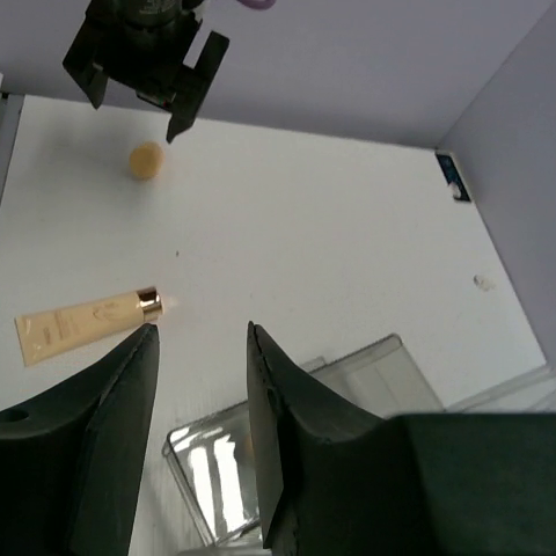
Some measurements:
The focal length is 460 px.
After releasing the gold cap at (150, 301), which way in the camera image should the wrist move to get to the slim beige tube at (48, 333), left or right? left
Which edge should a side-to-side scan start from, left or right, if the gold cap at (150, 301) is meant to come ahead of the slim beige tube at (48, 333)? right
